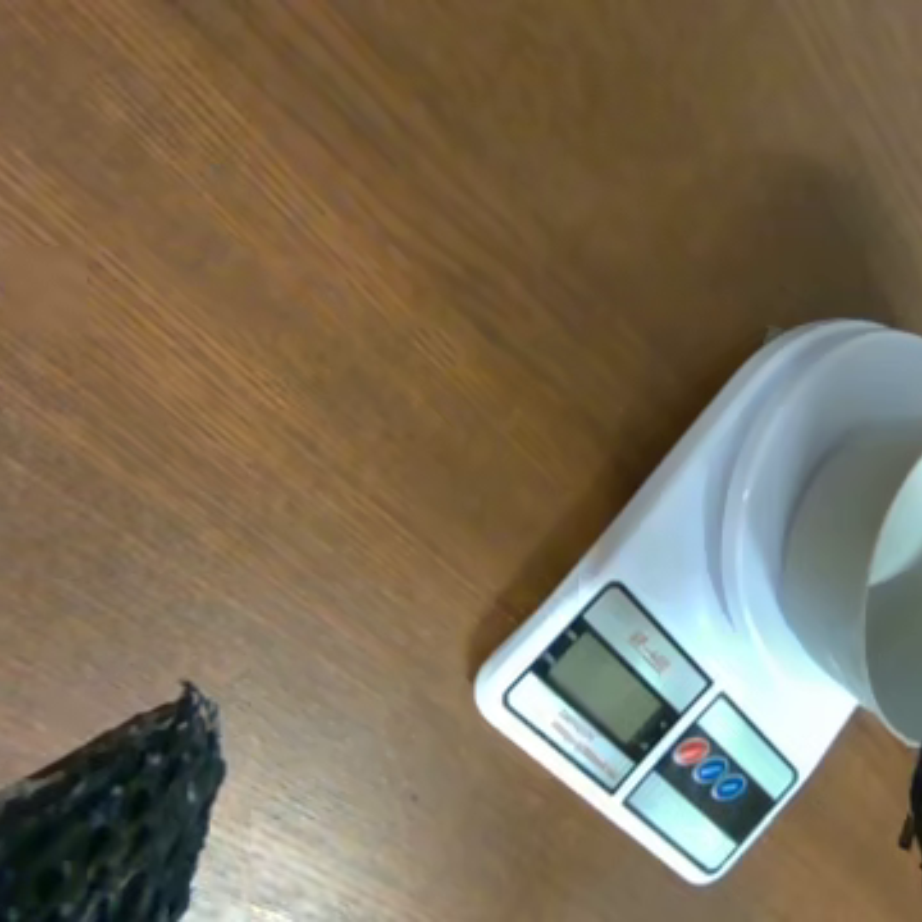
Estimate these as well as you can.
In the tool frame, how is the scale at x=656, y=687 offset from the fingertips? right by 2.8 cm, down by 13.3 cm, forward by 16.3 cm
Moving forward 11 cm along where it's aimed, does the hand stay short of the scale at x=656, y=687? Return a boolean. true
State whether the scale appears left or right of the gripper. right
